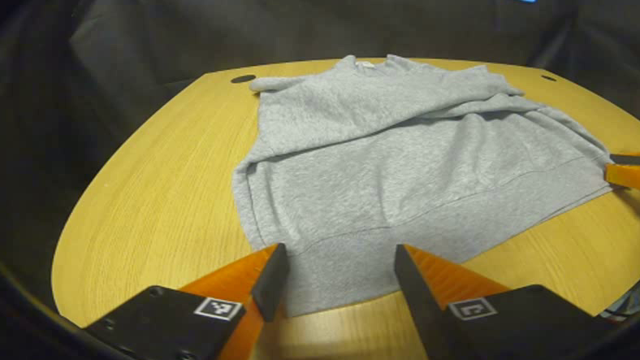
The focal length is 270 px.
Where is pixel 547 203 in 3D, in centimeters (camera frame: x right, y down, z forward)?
(19.9, 2.9, 16.5)

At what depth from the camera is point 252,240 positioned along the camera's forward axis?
172 mm

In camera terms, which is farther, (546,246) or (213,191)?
(213,191)

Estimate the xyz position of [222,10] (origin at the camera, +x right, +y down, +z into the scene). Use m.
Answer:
(-0.272, -0.491, 0.505)

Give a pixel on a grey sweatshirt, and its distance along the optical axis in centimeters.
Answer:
(393, 171), 21.8 centimeters

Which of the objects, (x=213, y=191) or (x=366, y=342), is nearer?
(x=366, y=342)

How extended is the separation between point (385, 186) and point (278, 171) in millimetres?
95

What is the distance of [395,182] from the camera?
208mm

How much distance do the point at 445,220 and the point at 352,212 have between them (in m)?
0.069

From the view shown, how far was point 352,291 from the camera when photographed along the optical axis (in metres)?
0.141

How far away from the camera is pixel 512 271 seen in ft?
0.429

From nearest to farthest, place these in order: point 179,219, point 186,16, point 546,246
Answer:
point 546,246
point 179,219
point 186,16

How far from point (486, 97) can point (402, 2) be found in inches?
20.22

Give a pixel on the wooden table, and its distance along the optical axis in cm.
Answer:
[166,186], 23.2 cm

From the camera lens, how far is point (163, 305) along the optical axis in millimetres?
72

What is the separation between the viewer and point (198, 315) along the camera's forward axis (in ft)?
0.232

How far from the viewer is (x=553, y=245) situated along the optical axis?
136 millimetres

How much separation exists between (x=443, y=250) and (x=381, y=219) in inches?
1.98

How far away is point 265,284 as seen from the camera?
0.105 metres
